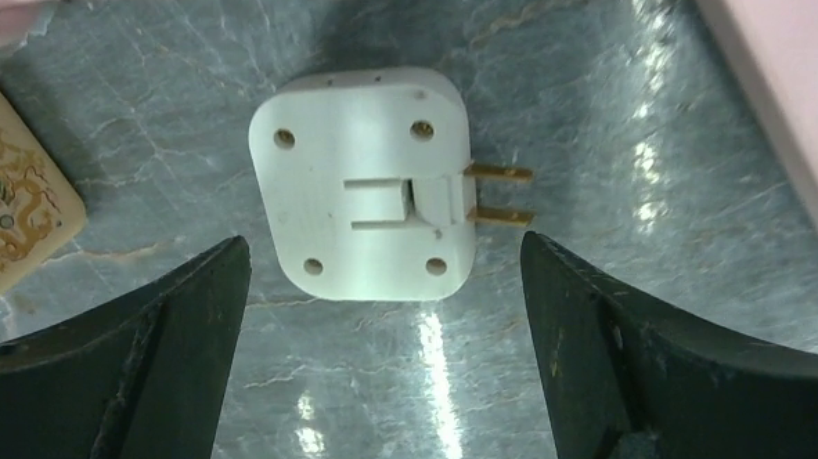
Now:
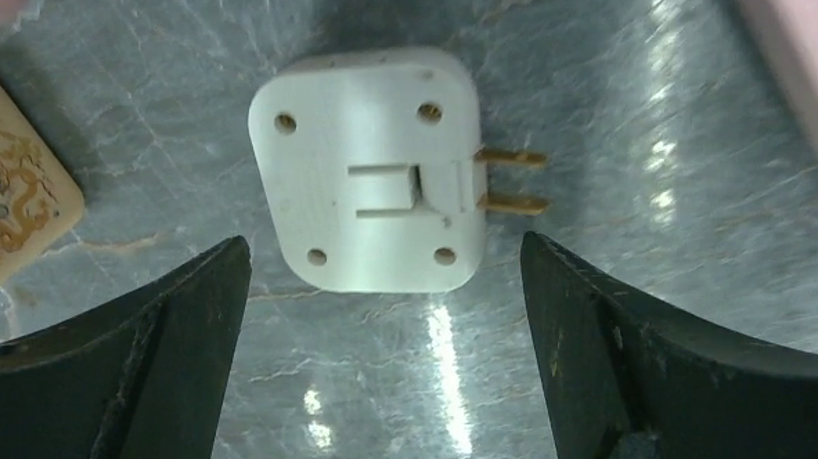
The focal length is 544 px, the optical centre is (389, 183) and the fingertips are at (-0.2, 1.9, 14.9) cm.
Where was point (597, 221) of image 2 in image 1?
[580, 233]
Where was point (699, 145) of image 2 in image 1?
[677, 161]
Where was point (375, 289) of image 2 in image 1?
[369, 297]
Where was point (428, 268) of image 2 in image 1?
[420, 278]
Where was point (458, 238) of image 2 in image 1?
[449, 249]
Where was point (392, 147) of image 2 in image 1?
[386, 162]
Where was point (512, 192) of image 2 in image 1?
[501, 206]
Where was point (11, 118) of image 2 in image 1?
[16, 130]
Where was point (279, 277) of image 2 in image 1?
[275, 286]
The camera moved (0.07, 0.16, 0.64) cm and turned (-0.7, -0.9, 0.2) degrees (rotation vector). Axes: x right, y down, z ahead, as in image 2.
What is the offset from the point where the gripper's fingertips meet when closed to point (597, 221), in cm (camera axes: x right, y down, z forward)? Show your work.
Same point in image 1: (580, 233)
Lens distortion: small
With the camera's turn undone = (580, 233) rotated by (0.7, 0.9, -0.2) degrees = (590, 226)
Parallax in x = 590 − 597 = -7 px, too small to triangulate
Depth by eye ≈ 14.8 cm
Right of the camera = (x − centre x) × depth ÷ focal length = (597 − 389) × 14.8 ÷ 544 = 5.7 cm
Down from the camera = (y − centre y) × depth ÷ focal length = (221 − 183) × 14.8 ÷ 544 = 1.0 cm
From the fingertips = (right, down, depth) − fingertips = (5.7, 1.0, 14.8) − (-0.2, 1.9, 14.9) = (5.9, -0.9, -0.1) cm
If I closed now, would that point be between the fingertips? no
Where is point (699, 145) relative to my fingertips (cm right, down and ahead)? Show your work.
Same point in image 1: (677, 161)
Lens distortion: small
With the camera's turn undone = (677, 161) rotated by (0.7, 0.9, -0.2) degrees = (688, 153)
Parallax in x = 688 − 699 = -11 px
Pixels from centre = 688 − 389 = 299 px
Depth = (focal length × move right − pixels from centre × move ahead) ÷ parallax = (544 × 0.07 − 299 × 0.64) ÷ (-11) = (38.08 − 191.36) ÷ (-11) = -153.28 ÷ (-11) = 13.9 cm
Right of the camera = (x − centre x) × depth ÷ focal length = (699 − 389) × 13.9 ÷ 544 = 7.9 cm
Down from the camera = (y − centre y) × depth ÷ focal length = (145 − 183) × 13.9 ÷ 544 = -1.0 cm
From the fingertips = (right, down, depth) − fingertips = (7.9, -1.0, 13.9) − (-0.2, 1.9, 14.9) = (8.1, -2.9, -1.0) cm
If I closed now, would that point be between the fingertips? no
